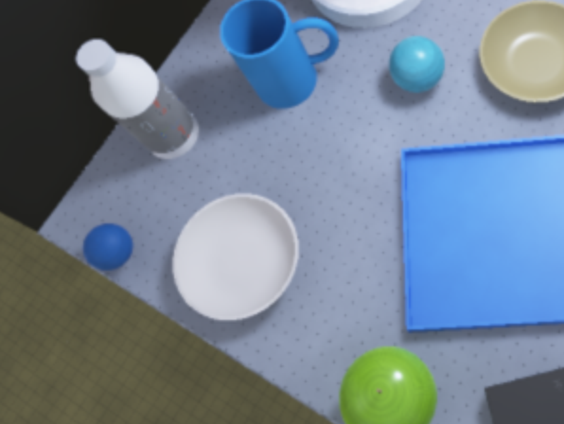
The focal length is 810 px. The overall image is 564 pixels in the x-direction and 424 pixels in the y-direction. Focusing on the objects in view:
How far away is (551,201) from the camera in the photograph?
0.738 metres

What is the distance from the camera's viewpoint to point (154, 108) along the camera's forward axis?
0.784 m

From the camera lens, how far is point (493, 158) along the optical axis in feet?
2.519

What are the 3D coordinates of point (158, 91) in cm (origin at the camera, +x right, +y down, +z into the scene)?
(-11.5, -11.3, 78.0)

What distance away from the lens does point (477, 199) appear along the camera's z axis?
75.9cm

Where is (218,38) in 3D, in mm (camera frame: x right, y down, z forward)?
(-70, -191, 904)

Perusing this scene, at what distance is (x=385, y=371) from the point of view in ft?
2.177

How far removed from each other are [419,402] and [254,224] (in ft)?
0.824

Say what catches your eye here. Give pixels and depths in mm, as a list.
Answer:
- mug [282, 65]: 777 mm
- ball [417, 63]: 767 mm

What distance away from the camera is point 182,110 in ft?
2.740

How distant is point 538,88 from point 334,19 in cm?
23.3

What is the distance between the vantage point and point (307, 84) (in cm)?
83.2

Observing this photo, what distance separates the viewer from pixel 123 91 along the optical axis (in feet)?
2.464
